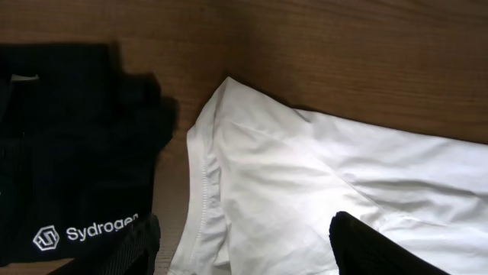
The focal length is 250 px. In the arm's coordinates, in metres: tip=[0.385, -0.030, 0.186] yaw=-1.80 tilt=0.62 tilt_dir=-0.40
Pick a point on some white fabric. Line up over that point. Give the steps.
White fabric: at (290, 165)
Going straight down, the gripper lands at: (224, 192)
Gap right in the image ≈ 0.079 m
Gap up in the image ≈ 0.032 m
Image right, in the arm's axes = (cos(yaw), sin(yaw)) = (cos(-1.80), sin(-1.80)) = (-0.227, -0.974)
Image up, in the arm's axes = (-sin(yaw), cos(yaw)) = (0.974, -0.227)
Move = gap right × image right + gap up × image up = 0.079 × (-0.227, -0.974) + 0.032 × (0.974, -0.227) = (0.013, -0.084) m
New position = tip + move = (0.385, -0.030) + (0.013, -0.084) = (0.398, -0.114) m
Distance to move = √(0.013² + (-0.084)²) = 0.085 m
Lined up already (within 0.02 m)? 0.085 ≥ 0.02, so no
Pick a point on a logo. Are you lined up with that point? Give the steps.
Logo: at (46, 239)
Going straight down, the gripper lands at: (224, 192)
Gap right in the image ≈ -0.159 m
Gap up in the image ≈ -0.039 m
Image right, in the arm's axes = (cos(yaw), sin(yaw)) = (cos(-1.80), sin(-1.80)) = (-0.227, -0.974)
Image up, in the arm's axes = (-sin(yaw), cos(yaw)) = (0.974, -0.227)
Move = gap right × image right + gap up × image up = -0.159 × (-0.227, -0.974) + (-0.039) × (0.974, -0.227) = (-0.002, 0.164) m
New position = tip + move = (0.385, -0.030) + (-0.002, 0.164) = (0.383, 0.134) m
Distance to move = √((-0.002)² + 0.164²) = 0.164 m
Lined up (within 0.02 m)? 0.164 ≥ 0.02, so no
